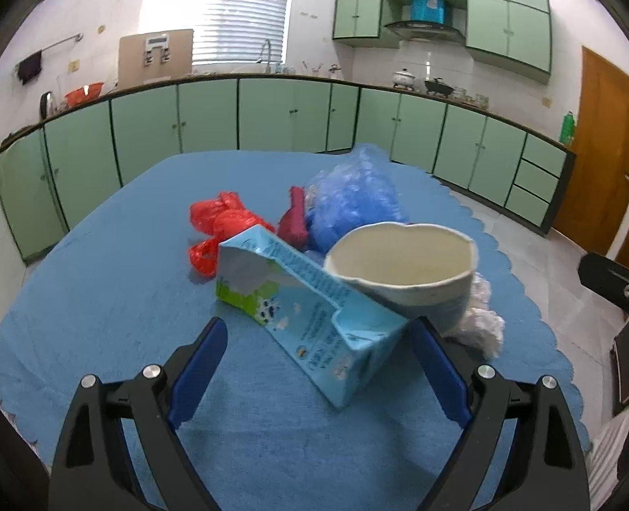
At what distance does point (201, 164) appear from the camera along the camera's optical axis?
425mm

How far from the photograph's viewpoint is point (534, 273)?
3.499 ft

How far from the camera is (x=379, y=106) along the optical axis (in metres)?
2.123

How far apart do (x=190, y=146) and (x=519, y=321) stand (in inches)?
69.73

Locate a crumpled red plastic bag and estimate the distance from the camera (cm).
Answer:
[220,227], 18.9 cm

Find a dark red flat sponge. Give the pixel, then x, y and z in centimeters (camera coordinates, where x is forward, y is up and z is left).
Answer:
[293, 223], at (19.2, 2.4, 1.6)

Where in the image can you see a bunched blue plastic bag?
(351,199)

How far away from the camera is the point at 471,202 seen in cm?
180.1

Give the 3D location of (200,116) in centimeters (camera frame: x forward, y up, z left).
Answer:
(133.7, 90.0, 74.3)

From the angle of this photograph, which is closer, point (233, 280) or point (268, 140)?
point (233, 280)

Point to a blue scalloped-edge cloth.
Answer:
[113, 297]

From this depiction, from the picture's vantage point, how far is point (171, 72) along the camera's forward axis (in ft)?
3.813

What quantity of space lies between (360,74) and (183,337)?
344.8 cm

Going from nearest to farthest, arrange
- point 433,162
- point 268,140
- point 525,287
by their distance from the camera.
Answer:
point 525,287
point 268,140
point 433,162

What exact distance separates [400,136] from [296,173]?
85.46 inches

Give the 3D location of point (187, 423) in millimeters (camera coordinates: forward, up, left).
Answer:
(103, -92, 70)

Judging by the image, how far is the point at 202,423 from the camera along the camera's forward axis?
105mm

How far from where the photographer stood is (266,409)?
118 mm

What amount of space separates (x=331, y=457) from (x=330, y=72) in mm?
3208

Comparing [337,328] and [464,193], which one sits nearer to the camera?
[337,328]

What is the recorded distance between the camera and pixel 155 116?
1125mm
